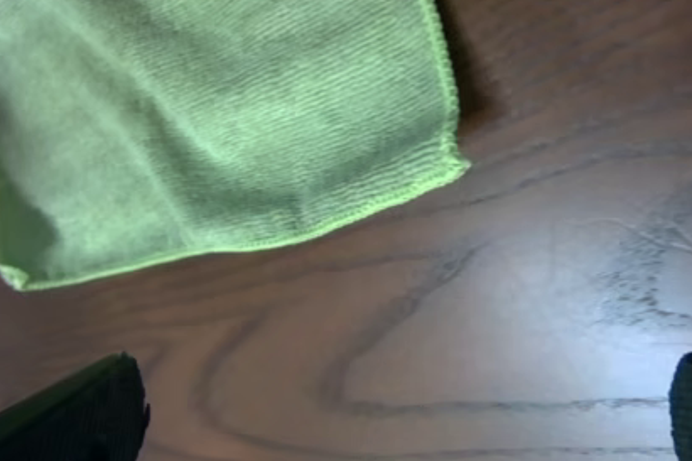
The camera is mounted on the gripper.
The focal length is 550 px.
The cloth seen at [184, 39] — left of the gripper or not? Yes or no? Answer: yes
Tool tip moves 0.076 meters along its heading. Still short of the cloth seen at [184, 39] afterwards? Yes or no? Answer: yes
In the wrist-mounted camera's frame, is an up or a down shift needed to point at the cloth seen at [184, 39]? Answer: I'd say up.
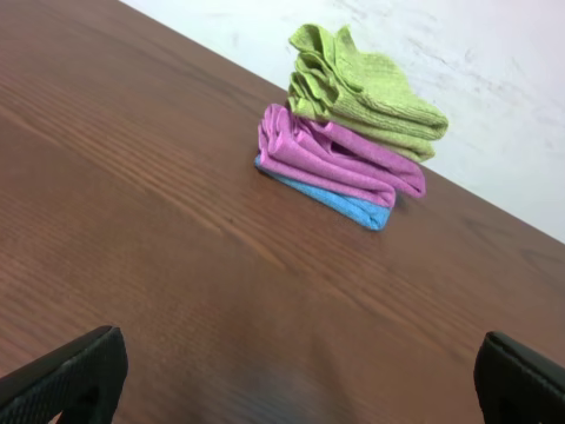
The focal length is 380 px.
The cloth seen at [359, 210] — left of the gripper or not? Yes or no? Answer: no
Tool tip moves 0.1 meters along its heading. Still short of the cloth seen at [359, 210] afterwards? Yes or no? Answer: yes
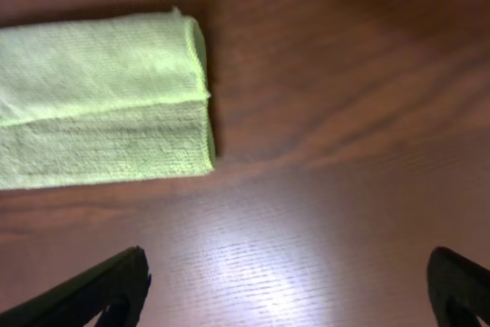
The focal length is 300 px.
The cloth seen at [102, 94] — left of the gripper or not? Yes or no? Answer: yes
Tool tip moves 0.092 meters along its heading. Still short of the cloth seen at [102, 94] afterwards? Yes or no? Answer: yes
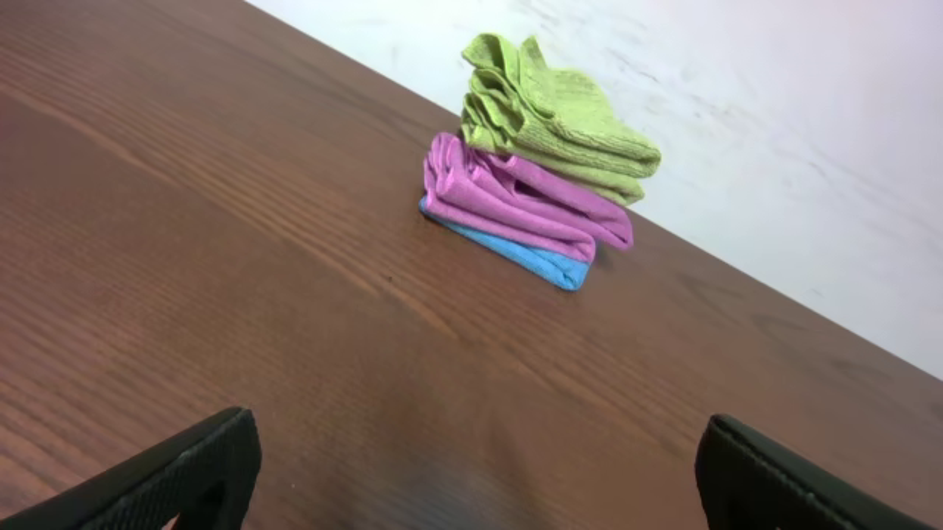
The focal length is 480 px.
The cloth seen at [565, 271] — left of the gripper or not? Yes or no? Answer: no
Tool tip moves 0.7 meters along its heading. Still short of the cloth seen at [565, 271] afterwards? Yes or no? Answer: no
